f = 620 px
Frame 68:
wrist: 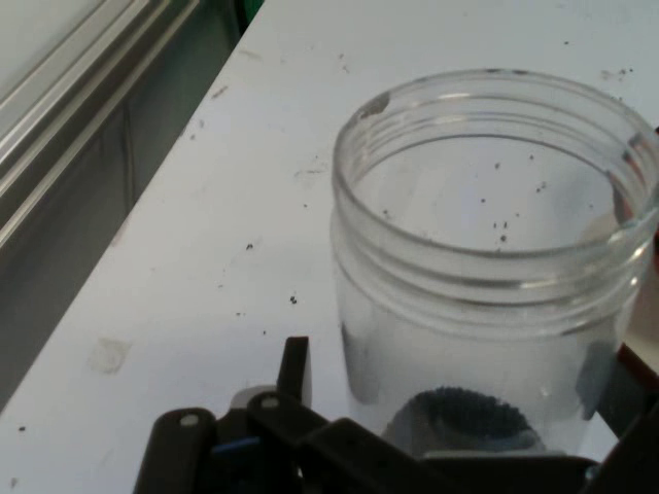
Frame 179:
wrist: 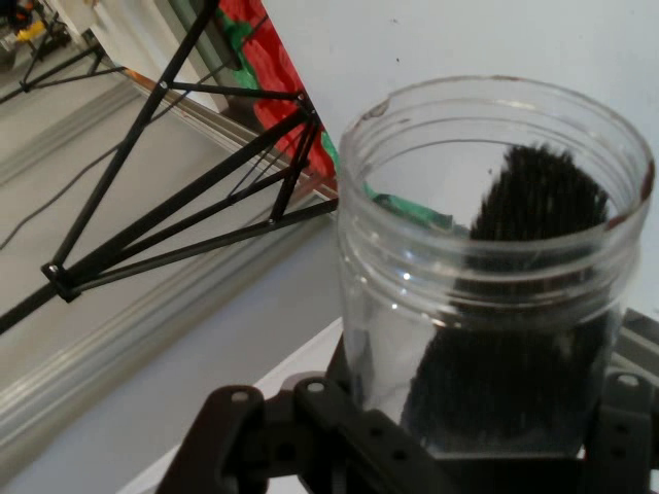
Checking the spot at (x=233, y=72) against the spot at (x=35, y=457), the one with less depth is the spot at (x=35, y=457).
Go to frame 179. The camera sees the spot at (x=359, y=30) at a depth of 55.9 cm.
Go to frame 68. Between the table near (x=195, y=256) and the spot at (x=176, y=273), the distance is 1.5 cm.
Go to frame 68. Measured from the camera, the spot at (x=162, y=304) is 34.2 cm away.
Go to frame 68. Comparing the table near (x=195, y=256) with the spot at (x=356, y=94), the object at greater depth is the spot at (x=356, y=94).
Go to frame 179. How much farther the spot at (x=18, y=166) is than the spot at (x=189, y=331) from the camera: 154.0 cm.
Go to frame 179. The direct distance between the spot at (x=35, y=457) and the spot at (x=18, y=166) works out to 194.7 cm.
